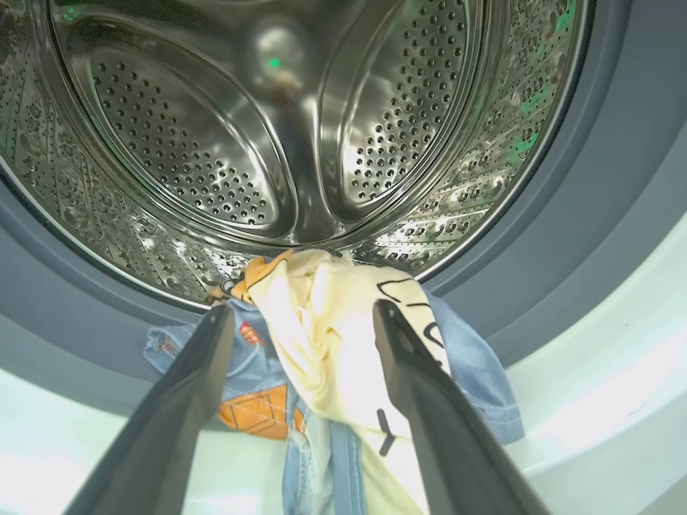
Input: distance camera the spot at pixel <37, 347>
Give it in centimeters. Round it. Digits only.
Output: 14
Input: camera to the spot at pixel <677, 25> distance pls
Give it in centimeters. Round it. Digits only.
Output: 12
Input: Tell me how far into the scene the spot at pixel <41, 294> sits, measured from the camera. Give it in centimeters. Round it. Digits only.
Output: 15
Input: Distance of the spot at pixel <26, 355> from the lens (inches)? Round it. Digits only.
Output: 5
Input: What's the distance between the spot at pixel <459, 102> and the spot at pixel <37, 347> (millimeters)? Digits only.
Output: 423
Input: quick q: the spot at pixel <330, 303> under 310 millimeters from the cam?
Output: Yes
